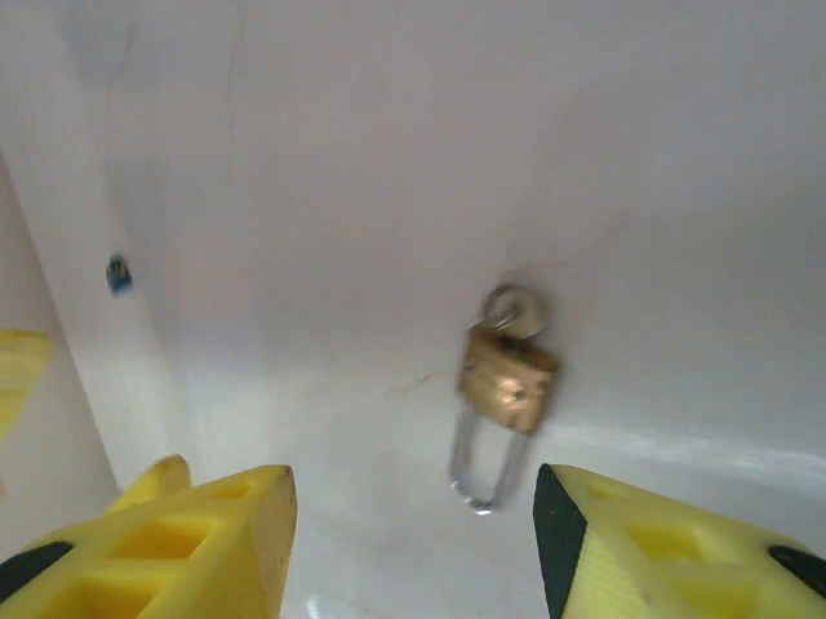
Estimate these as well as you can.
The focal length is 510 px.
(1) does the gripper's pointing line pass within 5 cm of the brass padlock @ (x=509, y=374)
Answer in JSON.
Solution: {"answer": true}
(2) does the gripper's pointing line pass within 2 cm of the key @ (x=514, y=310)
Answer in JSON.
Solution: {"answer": false}
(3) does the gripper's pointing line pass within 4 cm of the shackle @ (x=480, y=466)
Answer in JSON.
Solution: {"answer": false}
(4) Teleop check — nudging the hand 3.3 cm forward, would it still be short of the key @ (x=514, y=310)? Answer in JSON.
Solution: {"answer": true}
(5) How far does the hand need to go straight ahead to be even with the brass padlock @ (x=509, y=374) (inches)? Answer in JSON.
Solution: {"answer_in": 2.5}
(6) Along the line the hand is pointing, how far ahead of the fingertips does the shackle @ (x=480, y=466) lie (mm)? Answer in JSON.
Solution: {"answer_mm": 76}
